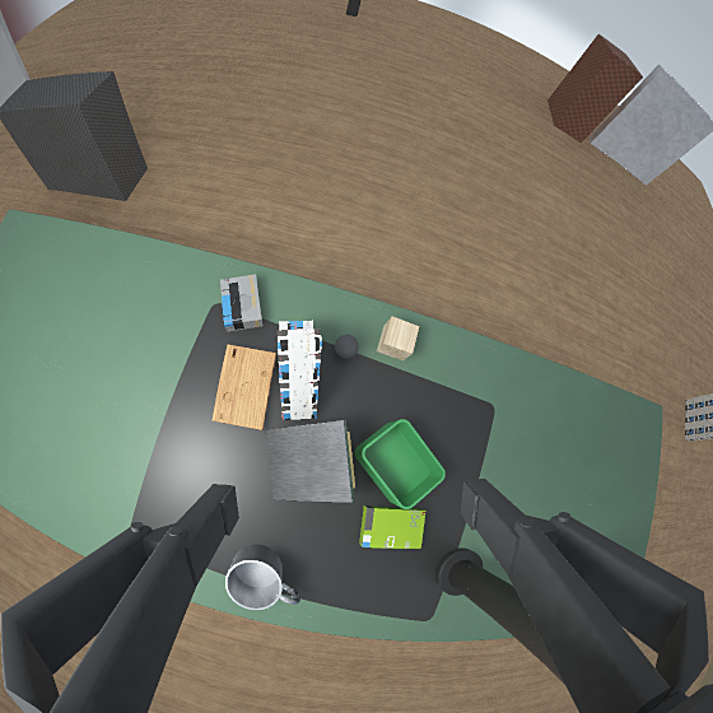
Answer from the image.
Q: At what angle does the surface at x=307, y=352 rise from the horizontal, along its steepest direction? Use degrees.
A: 62
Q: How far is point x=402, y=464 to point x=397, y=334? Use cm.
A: 21.5
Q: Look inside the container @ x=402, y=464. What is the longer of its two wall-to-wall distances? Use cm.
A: 11.3
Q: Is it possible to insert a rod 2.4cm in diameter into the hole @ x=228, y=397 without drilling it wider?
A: no
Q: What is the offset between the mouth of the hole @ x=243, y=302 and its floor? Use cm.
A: 0.5
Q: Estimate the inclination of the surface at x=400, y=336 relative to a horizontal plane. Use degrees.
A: 0
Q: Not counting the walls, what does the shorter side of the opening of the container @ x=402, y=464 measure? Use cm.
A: 8.3
